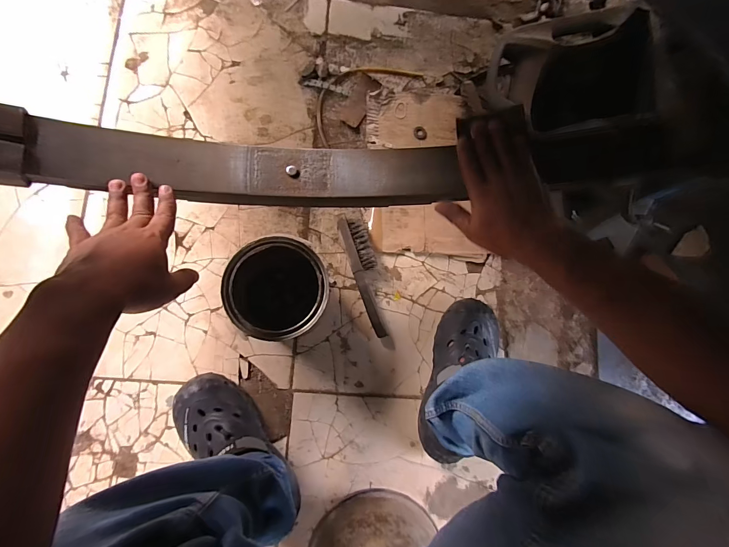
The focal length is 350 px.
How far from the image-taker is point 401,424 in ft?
2.05

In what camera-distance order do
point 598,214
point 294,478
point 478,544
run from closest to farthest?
point 478,544 → point 294,478 → point 598,214

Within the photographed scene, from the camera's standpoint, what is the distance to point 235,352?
0.62m

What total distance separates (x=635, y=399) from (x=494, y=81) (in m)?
0.62

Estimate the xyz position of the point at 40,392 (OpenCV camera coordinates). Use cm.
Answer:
(-19.3, 7.1, 20.6)

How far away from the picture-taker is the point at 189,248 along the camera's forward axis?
64.5cm

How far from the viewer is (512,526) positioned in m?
0.31

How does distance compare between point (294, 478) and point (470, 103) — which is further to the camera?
point (470, 103)

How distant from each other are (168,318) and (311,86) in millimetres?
526

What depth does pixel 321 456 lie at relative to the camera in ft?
1.98

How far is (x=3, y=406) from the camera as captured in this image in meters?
0.19

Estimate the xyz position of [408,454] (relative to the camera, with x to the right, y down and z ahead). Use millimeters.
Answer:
(79, 324, 616)

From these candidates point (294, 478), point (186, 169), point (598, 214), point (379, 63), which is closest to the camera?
point (186, 169)

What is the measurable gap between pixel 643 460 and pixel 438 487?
45.1cm

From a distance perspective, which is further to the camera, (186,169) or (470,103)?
(470,103)

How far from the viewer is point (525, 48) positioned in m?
0.67

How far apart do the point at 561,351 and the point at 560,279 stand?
0.44 meters

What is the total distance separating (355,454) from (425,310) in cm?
28.7

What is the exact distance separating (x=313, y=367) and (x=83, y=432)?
0.39 m

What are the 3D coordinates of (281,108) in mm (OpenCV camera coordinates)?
(-165, -329, 689)

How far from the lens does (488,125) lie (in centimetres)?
41.1

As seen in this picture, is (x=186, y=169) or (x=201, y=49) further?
(x=201, y=49)

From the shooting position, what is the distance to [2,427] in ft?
0.62
